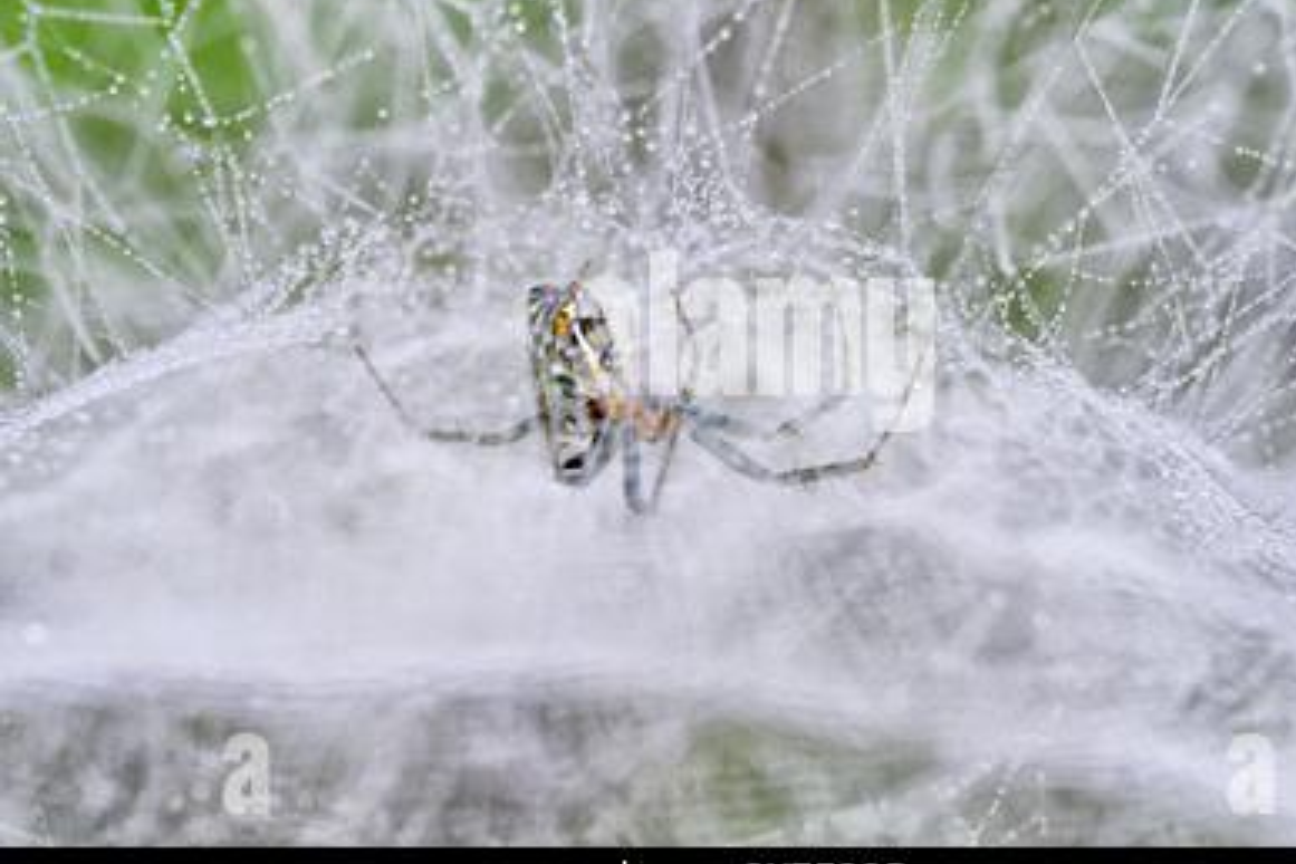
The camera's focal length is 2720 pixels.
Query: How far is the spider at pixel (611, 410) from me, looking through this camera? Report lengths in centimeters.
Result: 11.3
